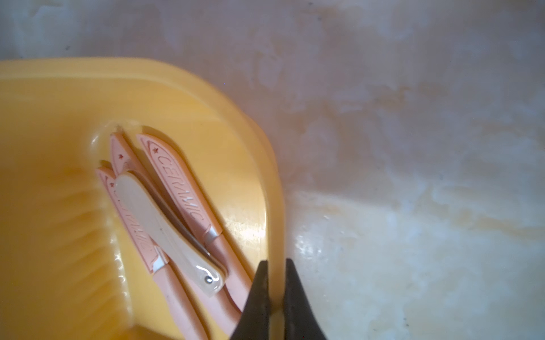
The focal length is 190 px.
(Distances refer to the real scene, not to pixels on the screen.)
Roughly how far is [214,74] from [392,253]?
0.536ft

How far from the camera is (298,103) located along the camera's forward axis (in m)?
0.119

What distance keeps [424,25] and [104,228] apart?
26.1 centimetres

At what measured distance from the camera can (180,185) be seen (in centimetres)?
13.4

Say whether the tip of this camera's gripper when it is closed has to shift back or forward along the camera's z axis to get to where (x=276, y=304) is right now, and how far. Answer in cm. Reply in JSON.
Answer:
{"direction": "back", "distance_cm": 2.1}

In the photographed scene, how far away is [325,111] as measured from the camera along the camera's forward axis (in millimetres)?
117

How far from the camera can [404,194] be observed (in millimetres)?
121

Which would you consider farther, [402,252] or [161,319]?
[161,319]

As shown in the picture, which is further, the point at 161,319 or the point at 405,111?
the point at 161,319

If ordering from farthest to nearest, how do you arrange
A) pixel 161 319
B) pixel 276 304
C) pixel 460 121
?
pixel 161 319, pixel 460 121, pixel 276 304

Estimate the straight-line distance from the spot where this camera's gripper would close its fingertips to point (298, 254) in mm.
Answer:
51

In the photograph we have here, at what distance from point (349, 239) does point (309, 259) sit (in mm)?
32

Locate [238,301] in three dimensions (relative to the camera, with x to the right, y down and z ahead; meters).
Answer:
(-0.026, 0.095, 0.145)

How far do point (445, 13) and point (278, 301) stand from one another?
15.3cm

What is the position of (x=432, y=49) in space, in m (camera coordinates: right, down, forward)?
(0.086, -0.060, 0.102)

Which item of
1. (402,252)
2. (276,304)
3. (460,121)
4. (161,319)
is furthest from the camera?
(161,319)

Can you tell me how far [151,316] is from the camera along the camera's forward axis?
0.569ft

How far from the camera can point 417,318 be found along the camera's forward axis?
0.138 meters

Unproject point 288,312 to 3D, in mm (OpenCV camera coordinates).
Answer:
(5, 46, 65)

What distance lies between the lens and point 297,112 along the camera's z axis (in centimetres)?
12.0

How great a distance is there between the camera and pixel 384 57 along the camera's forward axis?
4.20 inches

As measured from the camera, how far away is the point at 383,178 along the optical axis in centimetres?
12.1

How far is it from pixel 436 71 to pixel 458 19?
0.079ft

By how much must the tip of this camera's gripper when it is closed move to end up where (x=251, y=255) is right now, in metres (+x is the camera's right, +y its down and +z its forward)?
(-0.017, 0.011, 0.048)

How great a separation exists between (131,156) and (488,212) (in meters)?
0.237

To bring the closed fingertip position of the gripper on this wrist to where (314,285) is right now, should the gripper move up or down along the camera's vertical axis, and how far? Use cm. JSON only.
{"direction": "down", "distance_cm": 3.3}

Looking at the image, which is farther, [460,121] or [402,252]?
[402,252]
